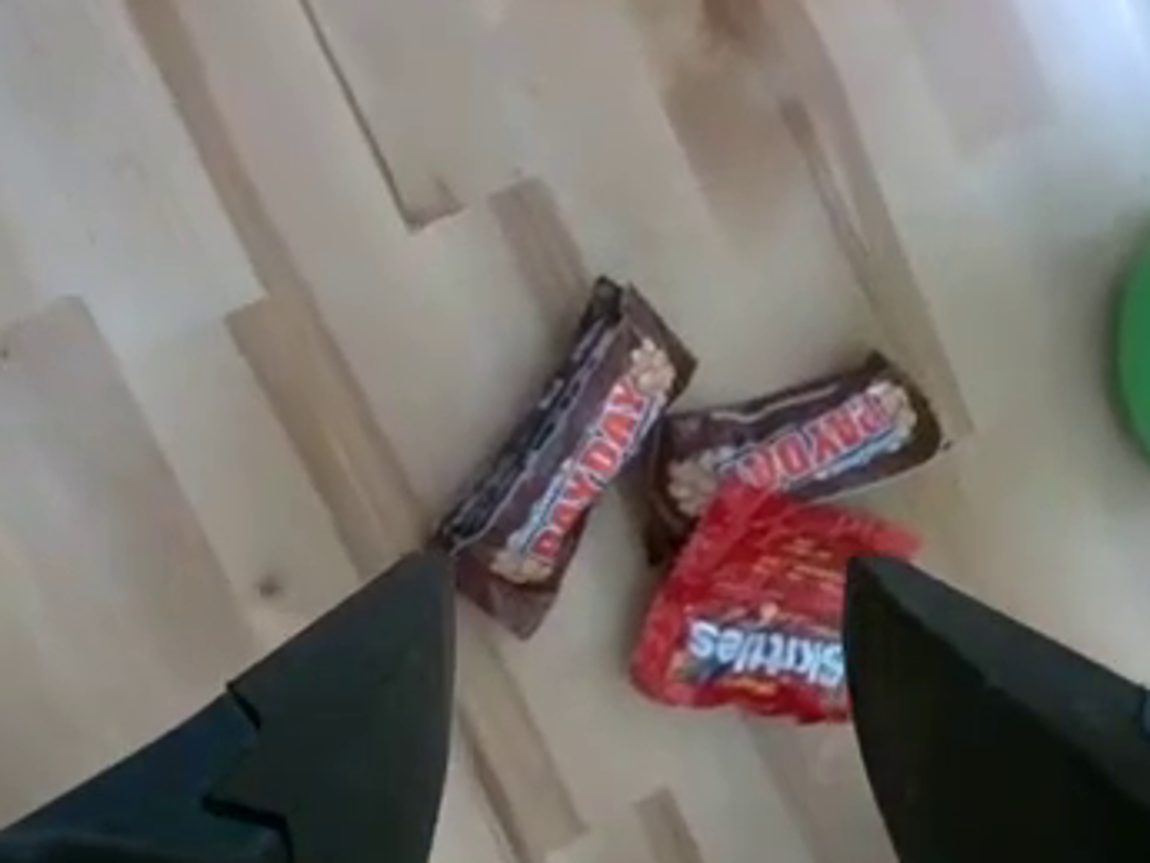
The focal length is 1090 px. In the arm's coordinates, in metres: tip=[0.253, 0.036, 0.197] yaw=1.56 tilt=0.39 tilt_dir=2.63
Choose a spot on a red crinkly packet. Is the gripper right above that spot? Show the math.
Red crinkly packet: at (738, 638)
Going straight down, the gripper lands at: (475, 481)
Gap right in the picture ≈ 0.079 m
Gap up in the picture ≈ -0.048 m
Picture right, in the arm's axes = (cos(yaw), sin(yaw)) = (cos(1.56), sin(1.56)) = (0.011, 1.000)
Picture up, in the arm's axes = (-sin(yaw), cos(yaw)) = (-1.000, 0.011)
Move = gap right × picture right + gap up × picture up = 0.079 × (0.011, 1.000) + (-0.048) × (-1.000, 0.011) = (0.049, 0.078) m
New position = tip + move = (0.253, 0.036) + (0.049, 0.078) = (0.302, 0.114) m
Distance to move = √(0.049² + 0.078²) = 0.092 m
Lined up (within 0.02 m)? 0.092 ≥ 0.02, so no
